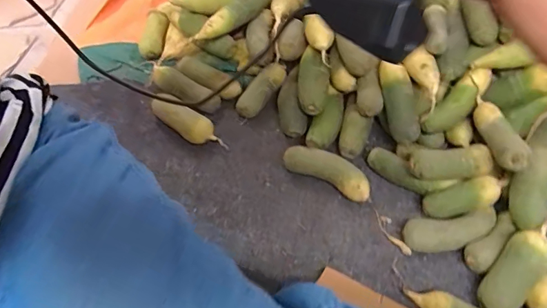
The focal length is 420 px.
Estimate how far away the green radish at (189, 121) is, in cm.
77.6
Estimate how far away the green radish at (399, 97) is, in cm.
74.0
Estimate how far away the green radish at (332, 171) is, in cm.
71.9
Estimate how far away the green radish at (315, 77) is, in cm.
77.2
